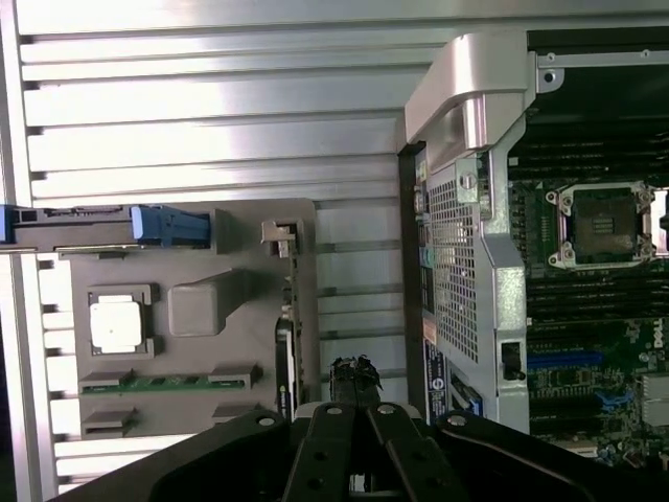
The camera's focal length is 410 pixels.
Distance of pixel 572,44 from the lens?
It's about 8.2 inches away.
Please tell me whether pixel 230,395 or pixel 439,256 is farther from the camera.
It's pixel 230,395.
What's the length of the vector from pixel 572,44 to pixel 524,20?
Estimated: 7.9 inches.
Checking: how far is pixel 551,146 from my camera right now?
Approximately 14.0 inches.
